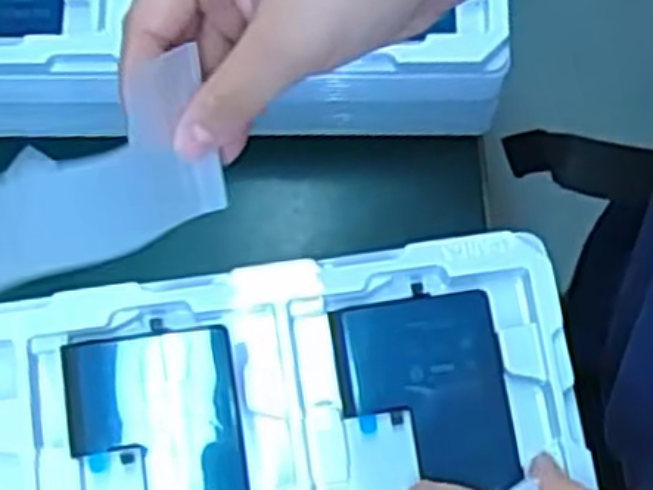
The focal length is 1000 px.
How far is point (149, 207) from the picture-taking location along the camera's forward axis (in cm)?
35.8

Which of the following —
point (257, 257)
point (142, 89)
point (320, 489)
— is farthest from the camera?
point (257, 257)

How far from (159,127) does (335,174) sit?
248 millimetres

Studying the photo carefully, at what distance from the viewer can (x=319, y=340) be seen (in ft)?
1.307

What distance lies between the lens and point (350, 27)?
0.326m

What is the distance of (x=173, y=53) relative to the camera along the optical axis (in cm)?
34.6

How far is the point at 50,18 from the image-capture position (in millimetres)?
519

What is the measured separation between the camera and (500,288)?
0.402 meters

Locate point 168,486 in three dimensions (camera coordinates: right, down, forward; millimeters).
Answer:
(-60, 92, 380)

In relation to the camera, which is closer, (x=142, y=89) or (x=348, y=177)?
(x=142, y=89)

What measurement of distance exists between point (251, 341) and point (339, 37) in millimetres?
131

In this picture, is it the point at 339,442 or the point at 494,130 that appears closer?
the point at 339,442

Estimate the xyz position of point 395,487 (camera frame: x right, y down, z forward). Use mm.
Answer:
(27, 93, 381)

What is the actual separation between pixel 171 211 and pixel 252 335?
0.064m

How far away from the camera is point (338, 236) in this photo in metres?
0.592

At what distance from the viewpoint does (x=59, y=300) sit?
0.398 m

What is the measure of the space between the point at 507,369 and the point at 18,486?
0.635 feet

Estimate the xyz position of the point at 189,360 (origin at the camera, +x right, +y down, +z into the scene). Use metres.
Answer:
(-0.054, 0.046, 0.394)

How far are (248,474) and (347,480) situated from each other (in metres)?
0.038

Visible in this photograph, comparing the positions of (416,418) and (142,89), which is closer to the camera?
(142,89)

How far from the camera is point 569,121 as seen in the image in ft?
1.843

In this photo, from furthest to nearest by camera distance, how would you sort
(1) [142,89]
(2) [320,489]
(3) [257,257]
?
(3) [257,257], (2) [320,489], (1) [142,89]
